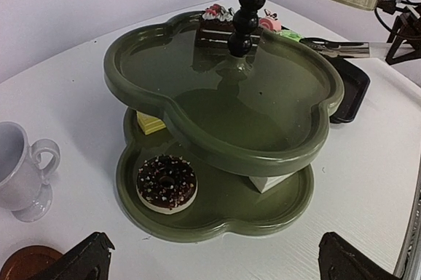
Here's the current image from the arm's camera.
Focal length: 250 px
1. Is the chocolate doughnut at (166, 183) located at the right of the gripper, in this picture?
No.
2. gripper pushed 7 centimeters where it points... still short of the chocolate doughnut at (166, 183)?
Yes.
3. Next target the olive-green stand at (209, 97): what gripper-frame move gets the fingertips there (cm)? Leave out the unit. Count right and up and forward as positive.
(-0.6, 2.0, 12.8)
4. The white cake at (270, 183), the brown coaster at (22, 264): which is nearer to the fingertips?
white cake
